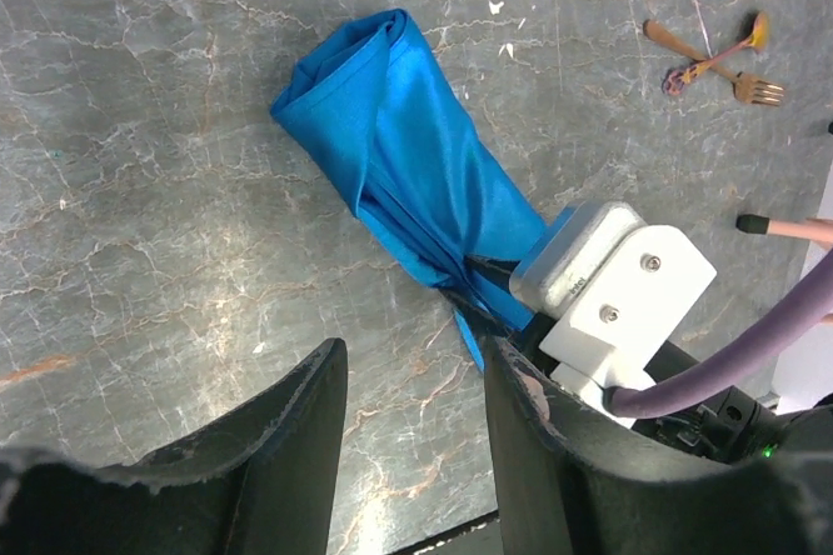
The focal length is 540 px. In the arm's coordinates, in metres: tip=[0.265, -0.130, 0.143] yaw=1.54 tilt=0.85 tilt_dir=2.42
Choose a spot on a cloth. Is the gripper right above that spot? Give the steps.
Cloth: at (369, 110)
Spot straight below the gripper: (247, 258)
Gap right in the image ≈ 0.047 m
Gap up in the image ≈ 0.066 m
Image right, in the arm's axes = (cos(yaw), sin(yaw)) = (cos(1.54), sin(1.54)) = (0.031, 1.000)
Image up, in the arm's axes = (-sin(yaw), cos(yaw)) = (-1.000, 0.031)
Move = gap right * image right + gap up * image up = 0.047 * (0.031, 1.000) + 0.066 * (-1.000, 0.031) = (-0.065, 0.049) m
New position = tip + move = (0.265, -0.130) + (-0.065, 0.049) = (0.200, -0.081) m
Length of the move = sqrt((-0.065)^2 + 0.049^2) = 0.081 m
Lined up (within 0.02 m)? 0.081 >= 0.02, so no
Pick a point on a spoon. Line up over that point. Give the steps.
Spoon: at (682, 76)
Spot straight below the gripper: (247, 258)
Gap right in the image ≈ 0.351 m
Gap up in the image ≈ 0.098 m
Image right, in the arm's axes = (cos(yaw), sin(yaw)) = (cos(1.54), sin(1.54)) = (0.031, 1.000)
Image up, in the arm's axes = (-sin(yaw), cos(yaw)) = (-1.000, 0.031)
Move = gap right * image right + gap up * image up = 0.351 * (0.031, 1.000) + 0.098 * (-1.000, 0.031) = (-0.087, 0.354) m
New position = tip + move = (0.265, -0.130) + (-0.087, 0.354) = (0.178, 0.224) m
Length of the move = sqrt((-0.087)^2 + 0.354^2) = 0.365 m
Already lined up (within 0.02 m)? 0.365 >= 0.02, so no
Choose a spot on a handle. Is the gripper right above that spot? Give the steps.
Handle: at (656, 33)
Spot straight below the gripper: (247, 258)
Gap right in the image ≈ 0.310 m
Gap up in the image ≈ 0.126 m
Image right, in the arm's axes = (cos(yaw), sin(yaw)) = (cos(1.54), sin(1.54)) = (0.031, 1.000)
Image up, in the arm's axes = (-sin(yaw), cos(yaw)) = (-1.000, 0.031)
Move = gap right * image right + gap up * image up = 0.310 * (0.031, 1.000) + 0.126 * (-1.000, 0.031) = (-0.116, 0.314) m
New position = tip + move = (0.265, -0.130) + (-0.116, 0.314) = (0.149, 0.184) m
Length of the move = sqrt((-0.116)^2 + 0.314^2) = 0.335 m
Lined up (within 0.02 m)? 0.335 >= 0.02, so no
